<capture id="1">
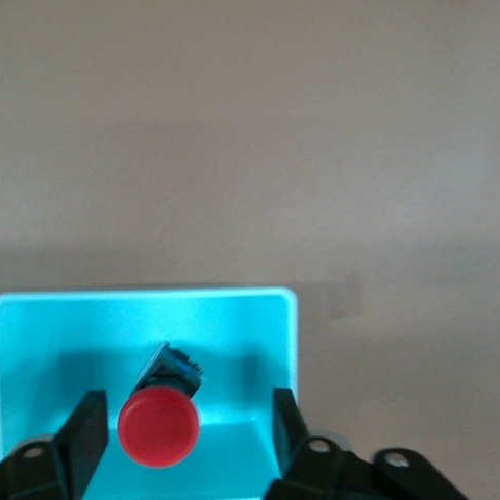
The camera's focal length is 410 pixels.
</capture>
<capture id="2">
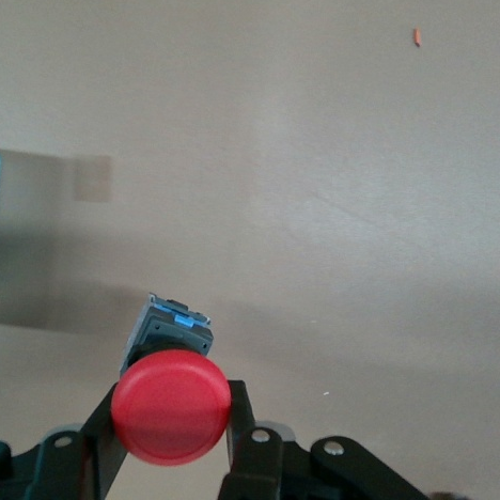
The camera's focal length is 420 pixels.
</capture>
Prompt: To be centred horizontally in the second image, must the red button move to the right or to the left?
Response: Right

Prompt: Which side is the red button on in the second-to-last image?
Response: Left

